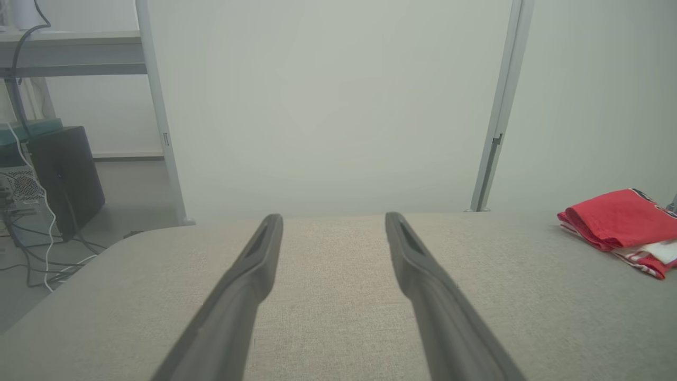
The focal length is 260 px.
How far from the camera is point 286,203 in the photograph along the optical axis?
839 millimetres

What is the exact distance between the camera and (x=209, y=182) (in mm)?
783

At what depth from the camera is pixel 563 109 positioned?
82.5 centimetres

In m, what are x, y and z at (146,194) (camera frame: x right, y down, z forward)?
(-1.305, -0.056, 1.738)

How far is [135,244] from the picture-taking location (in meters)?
0.452

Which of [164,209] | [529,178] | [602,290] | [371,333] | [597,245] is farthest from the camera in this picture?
[164,209]

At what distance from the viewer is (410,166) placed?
0.841 meters

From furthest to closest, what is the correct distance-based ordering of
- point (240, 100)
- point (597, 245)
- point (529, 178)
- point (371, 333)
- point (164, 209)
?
point (164, 209) → point (529, 178) → point (240, 100) → point (597, 245) → point (371, 333)

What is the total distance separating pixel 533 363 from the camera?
23.9 cm

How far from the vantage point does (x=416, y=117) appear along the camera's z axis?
783 millimetres

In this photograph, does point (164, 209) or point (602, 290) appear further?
point (164, 209)

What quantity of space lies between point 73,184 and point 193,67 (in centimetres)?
111.2

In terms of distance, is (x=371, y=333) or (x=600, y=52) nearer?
(x=371, y=333)

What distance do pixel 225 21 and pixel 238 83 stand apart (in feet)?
0.474

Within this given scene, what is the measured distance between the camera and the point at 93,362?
233mm

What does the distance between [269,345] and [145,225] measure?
57.17 inches

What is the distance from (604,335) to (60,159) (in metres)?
1.822

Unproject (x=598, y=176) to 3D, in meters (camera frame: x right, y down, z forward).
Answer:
(0.989, -0.100, 0.943)

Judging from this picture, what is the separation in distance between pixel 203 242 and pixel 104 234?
1.259 metres

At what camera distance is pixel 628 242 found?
1.264ft

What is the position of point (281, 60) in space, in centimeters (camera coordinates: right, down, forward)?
(-14.9, -37.6, 67.9)

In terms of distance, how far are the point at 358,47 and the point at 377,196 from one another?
441mm

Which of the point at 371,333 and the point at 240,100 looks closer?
the point at 371,333
